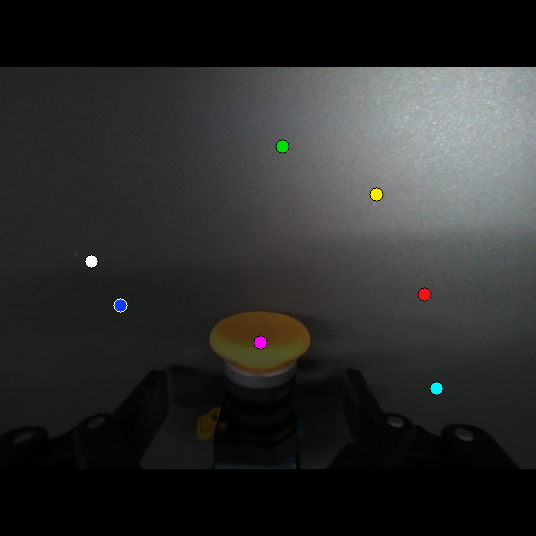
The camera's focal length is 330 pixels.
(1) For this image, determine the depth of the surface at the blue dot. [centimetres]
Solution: 14.9
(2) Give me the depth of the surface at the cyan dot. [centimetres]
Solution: 15.0
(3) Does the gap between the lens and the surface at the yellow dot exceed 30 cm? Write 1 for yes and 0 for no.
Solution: 0
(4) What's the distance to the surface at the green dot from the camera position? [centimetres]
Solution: 13.4
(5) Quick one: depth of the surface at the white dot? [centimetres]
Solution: 14.6
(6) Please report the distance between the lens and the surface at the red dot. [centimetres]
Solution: 14.3
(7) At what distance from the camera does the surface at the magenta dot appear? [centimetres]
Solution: 12.5
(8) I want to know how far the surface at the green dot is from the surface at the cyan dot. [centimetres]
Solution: 13.0
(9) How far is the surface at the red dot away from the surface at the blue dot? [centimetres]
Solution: 13.8
